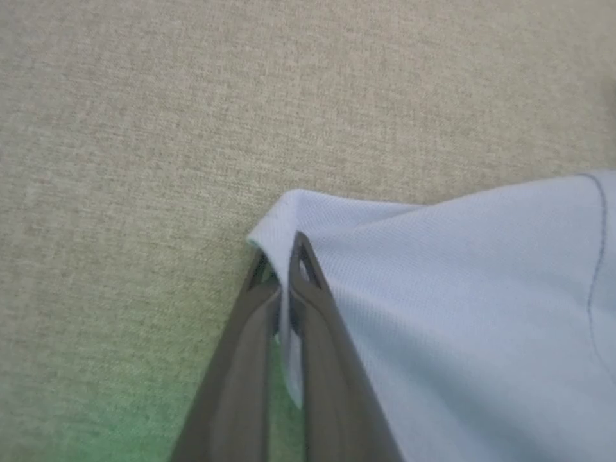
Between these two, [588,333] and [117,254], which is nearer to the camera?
[117,254]

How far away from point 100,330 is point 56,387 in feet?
0.06

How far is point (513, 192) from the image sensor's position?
125 mm

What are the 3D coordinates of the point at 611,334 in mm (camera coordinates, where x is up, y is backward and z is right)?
(-38, -124, 111)

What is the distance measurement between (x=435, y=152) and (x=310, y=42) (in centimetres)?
6.8

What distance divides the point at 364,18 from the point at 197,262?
130 mm

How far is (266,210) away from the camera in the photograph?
10.4 cm

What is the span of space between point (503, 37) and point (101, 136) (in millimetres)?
185

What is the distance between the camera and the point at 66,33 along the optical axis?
0.359ft

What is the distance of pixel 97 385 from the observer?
0.268ft

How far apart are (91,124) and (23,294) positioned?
5.9 cm

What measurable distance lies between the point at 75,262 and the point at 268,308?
0.06 meters

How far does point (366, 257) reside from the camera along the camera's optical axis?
108mm

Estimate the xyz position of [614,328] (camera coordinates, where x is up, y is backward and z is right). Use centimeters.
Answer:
(-3.6, -12.5, 11.3)

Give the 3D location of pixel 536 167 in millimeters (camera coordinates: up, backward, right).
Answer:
(25, -133, 90)

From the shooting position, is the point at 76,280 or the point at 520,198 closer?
the point at 76,280

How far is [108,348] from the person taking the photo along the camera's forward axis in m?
0.08

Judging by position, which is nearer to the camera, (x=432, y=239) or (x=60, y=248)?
(x=60, y=248)

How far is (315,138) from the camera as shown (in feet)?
0.38

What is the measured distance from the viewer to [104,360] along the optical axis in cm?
8.3

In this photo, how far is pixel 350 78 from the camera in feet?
0.42
